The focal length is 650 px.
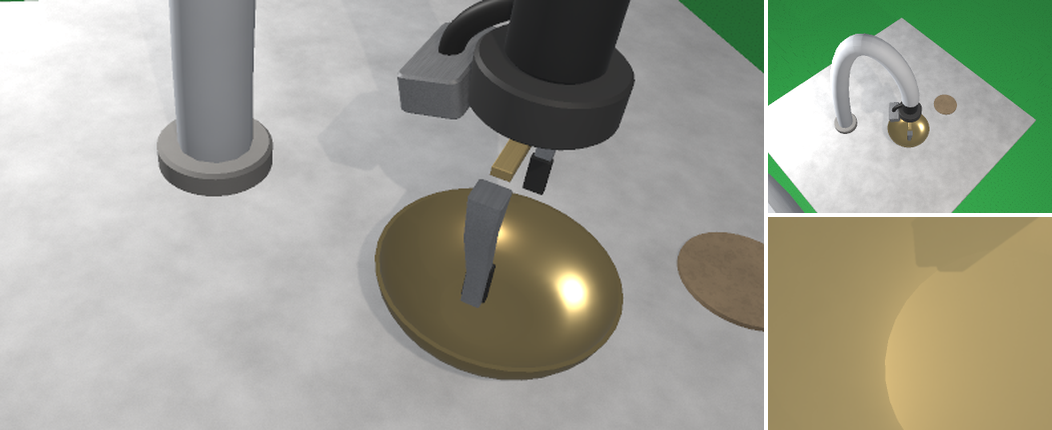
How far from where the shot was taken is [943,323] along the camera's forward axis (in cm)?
16.8

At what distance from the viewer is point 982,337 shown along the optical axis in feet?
0.550

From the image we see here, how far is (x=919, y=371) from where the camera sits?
17.1 cm

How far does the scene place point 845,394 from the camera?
17.4cm

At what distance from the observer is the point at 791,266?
0.157 metres
